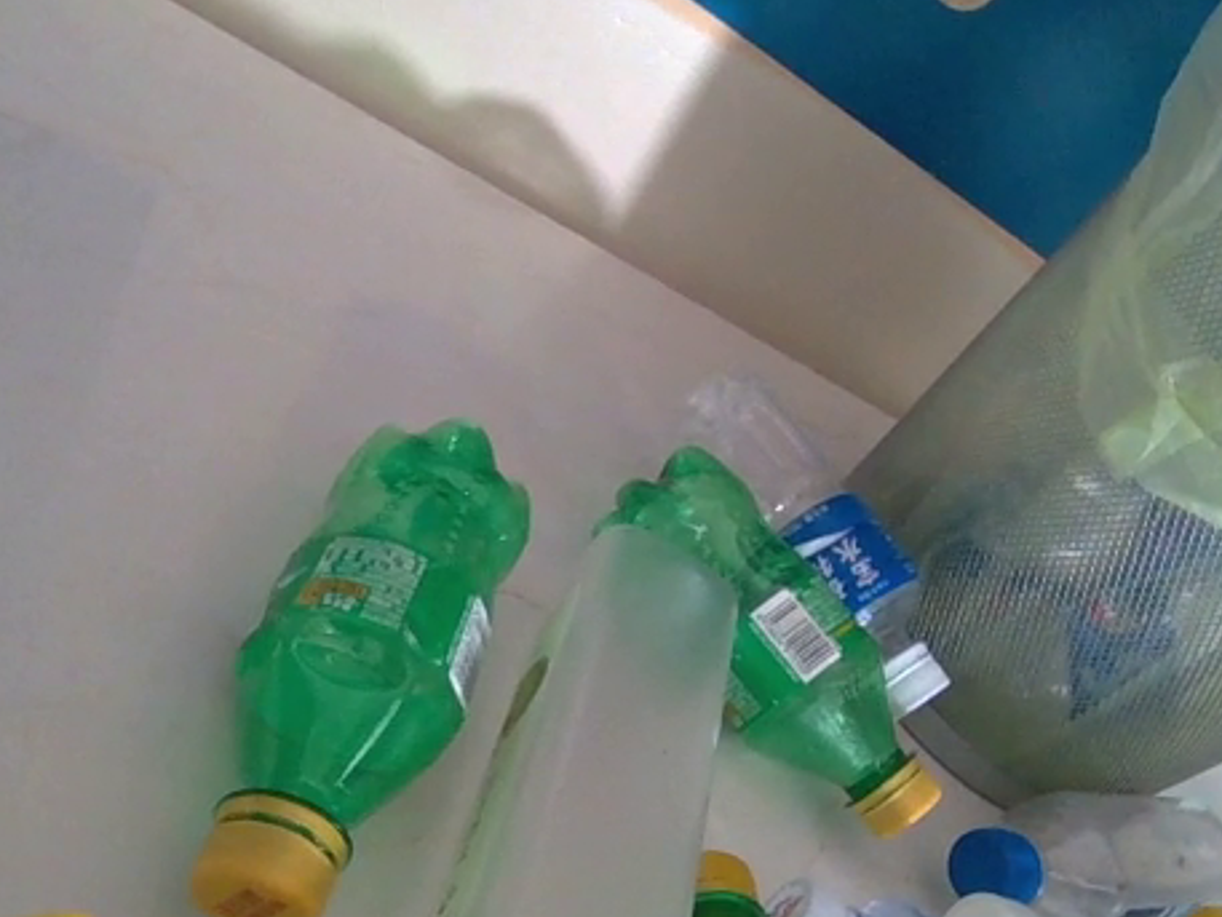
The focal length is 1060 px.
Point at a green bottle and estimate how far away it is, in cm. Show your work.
Pixel: (362, 656)
Opposite edges: (258, 627), (455, 730)
Apparent span = √((455 - 258)² + (730 - 627)²) = 222 px
Real span ≈ 5.4 cm
Distance = focal length · real span / apparent span = 1060 · 5.4 / 222 = 25.8 cm
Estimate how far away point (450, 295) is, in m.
0.48
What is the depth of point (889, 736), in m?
0.38
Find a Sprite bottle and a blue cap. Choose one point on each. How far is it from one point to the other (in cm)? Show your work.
Sprite bottle: at (808, 685), depth ≈ 36.3 cm
Blue cap: at (990, 859), depth ≈ 38.6 cm
Difference across the image ≈ 9.8 cm
Depth difference = 38.6 - 36.3 = 2.3 cm
Total distance = √(difference across the image² + depth difference²) = √(9.8² + 2.3²) = 10.1 cm
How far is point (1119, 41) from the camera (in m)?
0.56
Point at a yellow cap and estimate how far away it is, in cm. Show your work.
Pixel: (274, 859)
Opposite edges: (209, 839), (327, 895)
Apparent span = √((327 - 209)² + (895 - 839)²) = 131 px
Real span ≈ 2.8 cm
Distance = focal length · real span / apparent span = 1060 · 2.8 / 131 = 22.7 cm
